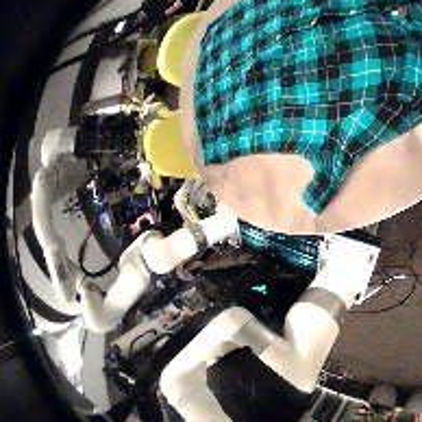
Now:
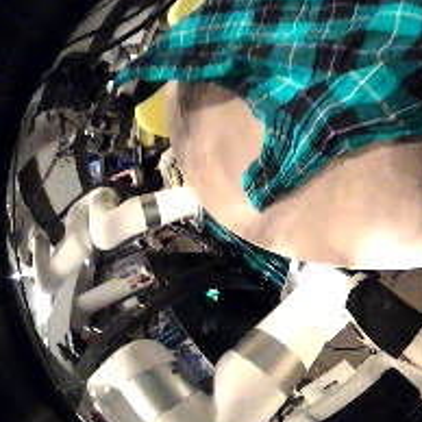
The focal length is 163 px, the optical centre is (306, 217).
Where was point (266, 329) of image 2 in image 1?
[318, 285]
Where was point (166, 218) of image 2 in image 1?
[211, 240]
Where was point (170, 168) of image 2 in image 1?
[186, 205]
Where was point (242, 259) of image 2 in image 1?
[280, 258]
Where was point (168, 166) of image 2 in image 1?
[183, 204]
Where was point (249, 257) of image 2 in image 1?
[286, 254]
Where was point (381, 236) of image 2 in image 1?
[369, 203]
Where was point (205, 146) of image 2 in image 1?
[243, 177]
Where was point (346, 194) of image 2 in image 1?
[345, 186]
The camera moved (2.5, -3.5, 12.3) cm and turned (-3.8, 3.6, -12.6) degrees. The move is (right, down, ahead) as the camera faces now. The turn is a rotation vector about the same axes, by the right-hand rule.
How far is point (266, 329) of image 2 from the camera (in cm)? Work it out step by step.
Match in image 1: (318, 285)
Lens distortion: too large to triangulate
Estimated depth ~ 18.1 cm
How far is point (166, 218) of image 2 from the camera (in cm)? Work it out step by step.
Match in image 1: (211, 240)
Lens distortion: too large to triangulate
Estimated depth ~ 35.3 cm
